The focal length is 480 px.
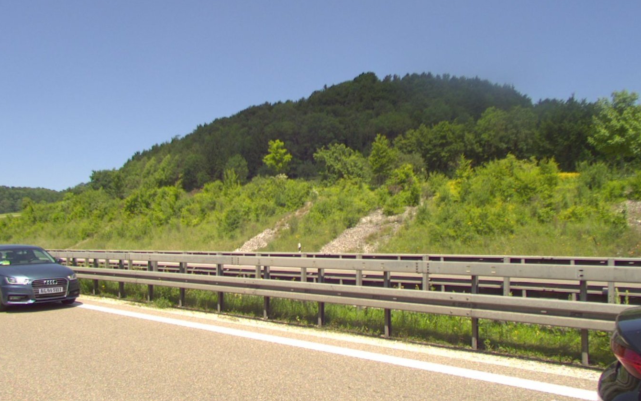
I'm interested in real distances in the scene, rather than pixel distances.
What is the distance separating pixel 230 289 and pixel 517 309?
516 centimetres

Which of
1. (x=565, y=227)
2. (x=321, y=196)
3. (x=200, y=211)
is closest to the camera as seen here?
(x=565, y=227)

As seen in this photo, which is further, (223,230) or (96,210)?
(96,210)

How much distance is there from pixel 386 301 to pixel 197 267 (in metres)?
6.83

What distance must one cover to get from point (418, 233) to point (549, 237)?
8.27 m

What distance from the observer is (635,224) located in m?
27.5

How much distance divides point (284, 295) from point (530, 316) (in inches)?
155

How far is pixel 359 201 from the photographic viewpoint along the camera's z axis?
44.1 metres

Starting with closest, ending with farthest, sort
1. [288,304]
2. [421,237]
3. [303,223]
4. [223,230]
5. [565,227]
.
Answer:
[288,304] → [565,227] → [421,237] → [303,223] → [223,230]

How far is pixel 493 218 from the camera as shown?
30.5 meters

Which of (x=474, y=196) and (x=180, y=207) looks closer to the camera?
(x=474, y=196)

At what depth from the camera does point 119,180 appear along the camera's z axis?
242ft

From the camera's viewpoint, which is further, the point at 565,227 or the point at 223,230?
the point at 223,230

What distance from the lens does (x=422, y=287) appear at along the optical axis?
26.3 feet

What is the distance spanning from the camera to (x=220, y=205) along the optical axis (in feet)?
173

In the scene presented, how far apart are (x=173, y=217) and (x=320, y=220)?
76.8ft

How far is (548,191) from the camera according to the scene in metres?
34.6

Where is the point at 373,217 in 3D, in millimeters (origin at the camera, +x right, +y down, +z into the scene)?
(4362, 1399, 40323)

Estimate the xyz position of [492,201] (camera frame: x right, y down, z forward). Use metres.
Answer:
(11.68, 0.16, 34.09)

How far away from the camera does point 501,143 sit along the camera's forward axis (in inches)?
3294

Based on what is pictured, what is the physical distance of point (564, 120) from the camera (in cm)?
7764

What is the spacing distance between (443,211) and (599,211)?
8985 millimetres

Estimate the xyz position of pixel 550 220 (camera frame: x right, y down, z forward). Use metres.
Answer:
(13.64, 1.23, 29.98)
